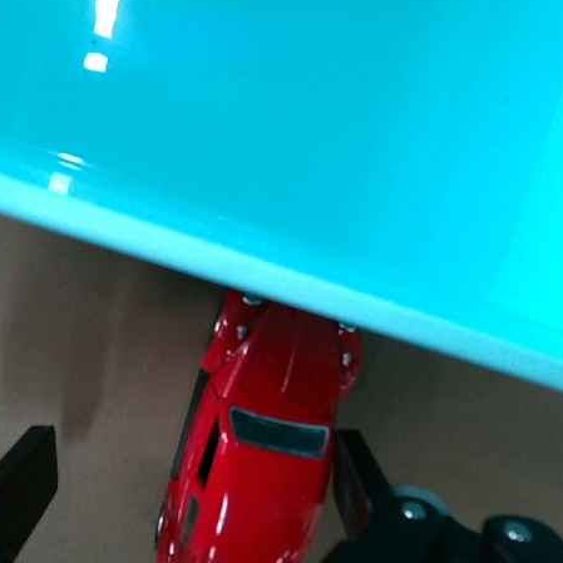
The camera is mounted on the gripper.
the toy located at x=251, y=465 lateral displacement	right: 0.6 in
